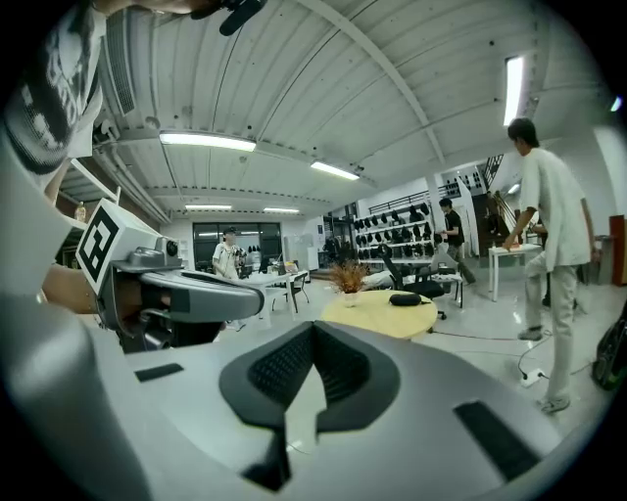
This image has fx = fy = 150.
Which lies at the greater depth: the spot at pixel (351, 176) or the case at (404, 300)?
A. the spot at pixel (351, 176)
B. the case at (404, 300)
A. the spot at pixel (351, 176)
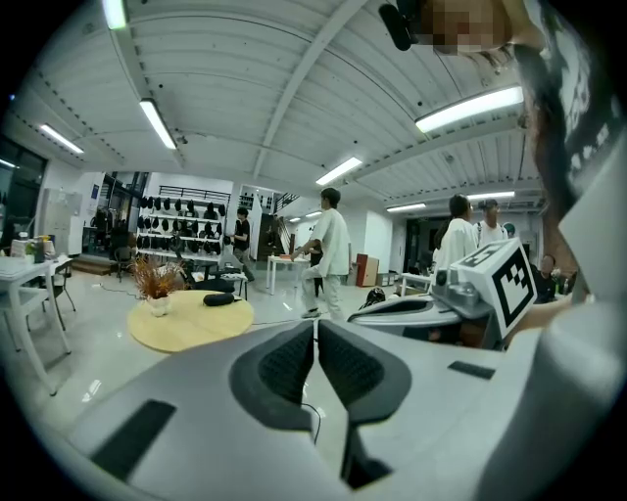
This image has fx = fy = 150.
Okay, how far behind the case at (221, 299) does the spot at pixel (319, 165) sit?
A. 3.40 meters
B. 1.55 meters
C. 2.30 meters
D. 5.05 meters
C. 2.30 meters
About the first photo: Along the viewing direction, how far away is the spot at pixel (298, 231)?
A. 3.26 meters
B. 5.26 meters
B. 5.26 meters
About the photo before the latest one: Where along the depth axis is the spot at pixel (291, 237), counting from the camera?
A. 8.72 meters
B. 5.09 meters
B. 5.09 meters
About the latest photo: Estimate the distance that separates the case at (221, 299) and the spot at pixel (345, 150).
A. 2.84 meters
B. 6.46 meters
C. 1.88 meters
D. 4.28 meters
A. 2.84 meters
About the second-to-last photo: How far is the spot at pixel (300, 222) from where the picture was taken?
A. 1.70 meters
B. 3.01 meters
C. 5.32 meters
C. 5.32 meters
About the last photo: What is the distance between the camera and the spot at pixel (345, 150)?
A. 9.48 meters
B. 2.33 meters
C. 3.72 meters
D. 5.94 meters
B. 2.33 meters
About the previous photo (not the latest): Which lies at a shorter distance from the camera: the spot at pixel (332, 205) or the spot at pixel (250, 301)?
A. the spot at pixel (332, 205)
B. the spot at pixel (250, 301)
B. the spot at pixel (250, 301)
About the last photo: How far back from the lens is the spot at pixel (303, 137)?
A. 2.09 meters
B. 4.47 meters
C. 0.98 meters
A. 2.09 meters
